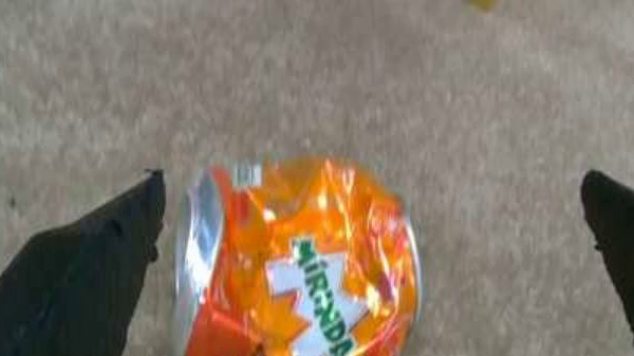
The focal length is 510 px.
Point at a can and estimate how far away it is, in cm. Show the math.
Location: (300, 272)
Opposite edges: (175, 281), (421, 281)
Size in pixels = 421 - 175 = 246 px
True size ~ 9.9 cm
Distance from the camera = focal length * true size / size in pixels = 510 * 9.9 / 246 = 20.5 cm
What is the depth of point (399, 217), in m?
0.22
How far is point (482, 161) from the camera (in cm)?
35.6
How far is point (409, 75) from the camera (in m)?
0.39
